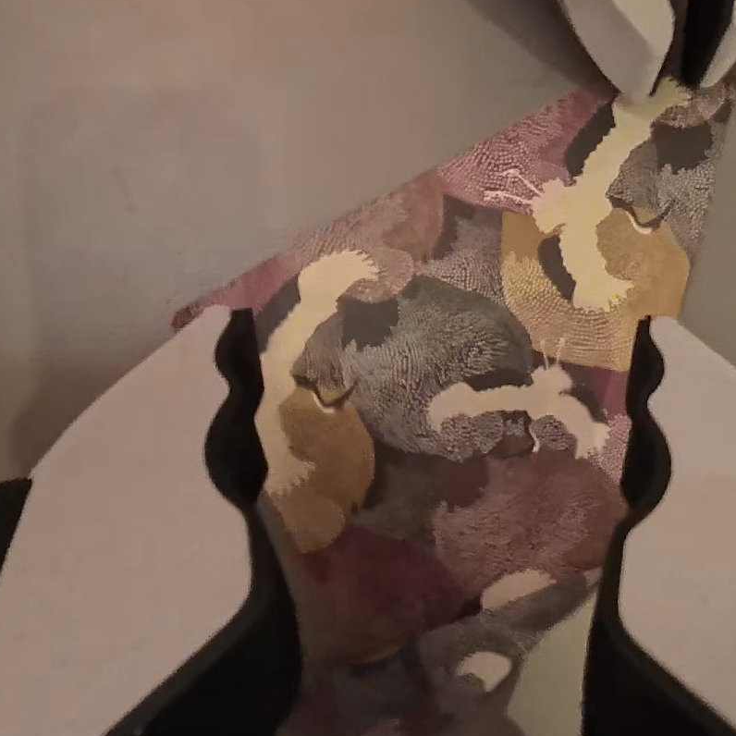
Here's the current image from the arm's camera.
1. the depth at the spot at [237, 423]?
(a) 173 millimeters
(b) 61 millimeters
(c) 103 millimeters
c
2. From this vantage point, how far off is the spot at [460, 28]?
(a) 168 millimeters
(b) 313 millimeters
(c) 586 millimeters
a
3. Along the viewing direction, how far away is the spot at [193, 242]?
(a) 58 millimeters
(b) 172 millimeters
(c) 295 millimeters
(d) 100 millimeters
b
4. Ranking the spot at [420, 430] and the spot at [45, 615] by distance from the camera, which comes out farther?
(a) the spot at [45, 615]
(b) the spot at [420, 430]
b
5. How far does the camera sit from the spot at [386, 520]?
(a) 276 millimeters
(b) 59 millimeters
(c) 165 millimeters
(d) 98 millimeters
c
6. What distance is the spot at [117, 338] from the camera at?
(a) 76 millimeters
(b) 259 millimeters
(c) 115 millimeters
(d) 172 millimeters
d
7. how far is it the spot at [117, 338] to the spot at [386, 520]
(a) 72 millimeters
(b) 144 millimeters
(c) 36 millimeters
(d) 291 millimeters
a
